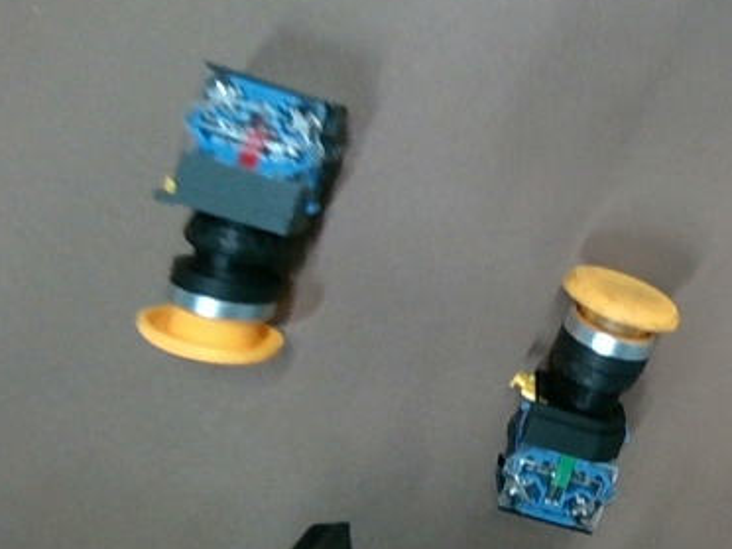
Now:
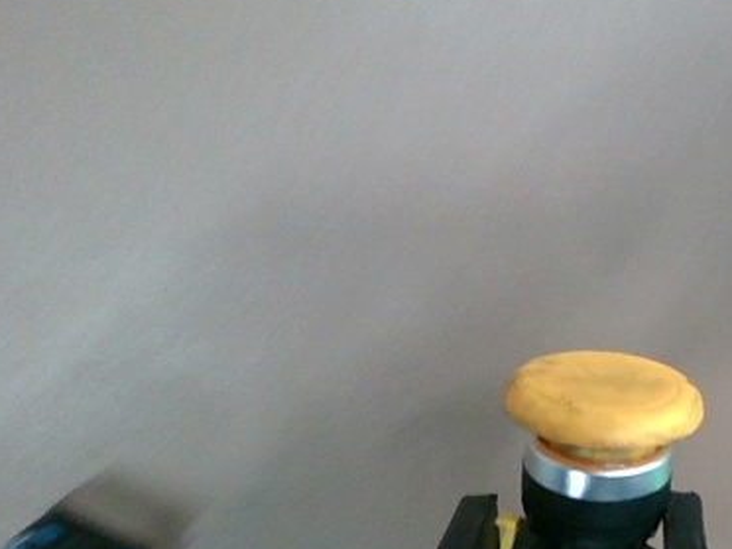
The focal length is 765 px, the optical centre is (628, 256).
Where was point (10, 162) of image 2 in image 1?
out of view
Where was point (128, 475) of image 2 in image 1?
[315, 2]
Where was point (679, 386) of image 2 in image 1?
moved
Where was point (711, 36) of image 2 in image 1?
out of view
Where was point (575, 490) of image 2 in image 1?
moved
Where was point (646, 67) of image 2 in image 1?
out of view
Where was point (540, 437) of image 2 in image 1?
moved
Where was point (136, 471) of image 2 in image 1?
out of view
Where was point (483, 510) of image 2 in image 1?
on the gripper
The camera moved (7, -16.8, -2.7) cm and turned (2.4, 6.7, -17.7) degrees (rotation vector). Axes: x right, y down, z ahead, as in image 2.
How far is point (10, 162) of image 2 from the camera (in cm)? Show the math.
Match in image 1: out of view, so can't triangulate
Estimated depth ~ 22.0 cm
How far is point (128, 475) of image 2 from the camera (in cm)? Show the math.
Match in image 1: (315, 2)
Lens distortion: small
Without the rotation = (315, 2) rotated by (-2.4, -6.7, 17.7) degrees = (305, -74)
Shift in y = -74 - 475 = -549 px
Pixels from centre = -74 - 256 = -330 px
Depth = (focal length * move down - pixels from centre * move ahead) / shift = (765 * (-16.8) - (-330) * (-2.7)) / (-549) = (-12852 - 891) / (-549) = -13743 / (-549) = 25.0 cm
